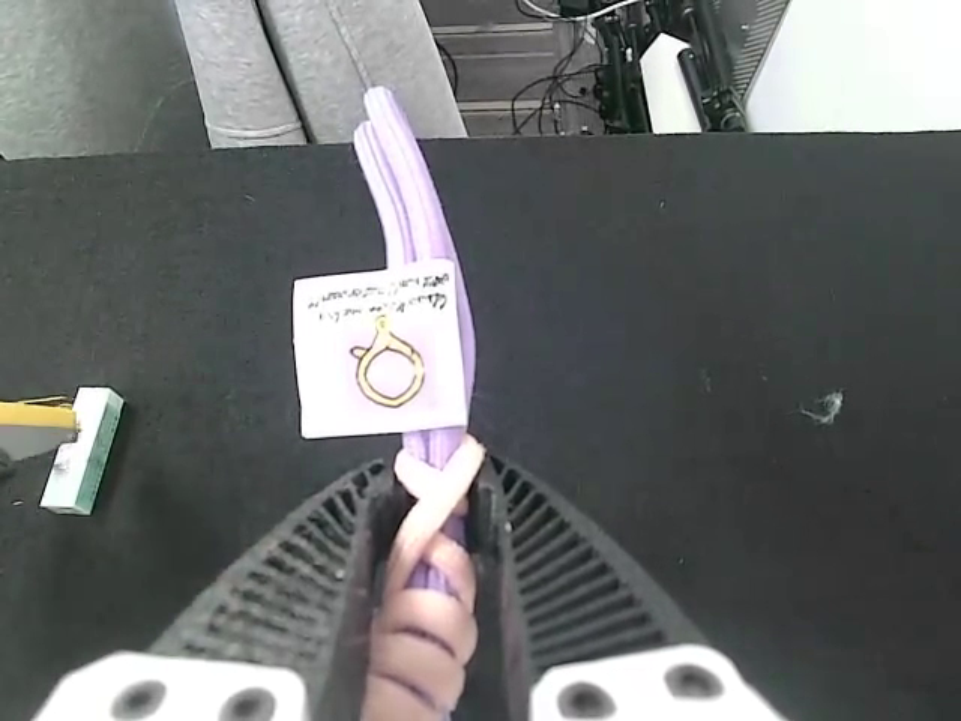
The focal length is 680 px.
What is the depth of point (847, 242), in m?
0.37
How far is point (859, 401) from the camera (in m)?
0.34
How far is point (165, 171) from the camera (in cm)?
41.0
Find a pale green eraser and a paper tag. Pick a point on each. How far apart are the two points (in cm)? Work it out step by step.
Pale green eraser: at (71, 488), depth ≈ 32.5 cm
Paper tag: at (379, 359), depth ≈ 13.0 cm
Gap in the image plane ≈ 18.4 cm
Depth gap = 32.5 − 13.0 = 19.5 cm
Distance = √(gap in the image plane² + depth gap²) = √(18.4² + 19.5²) = 26.8 cm
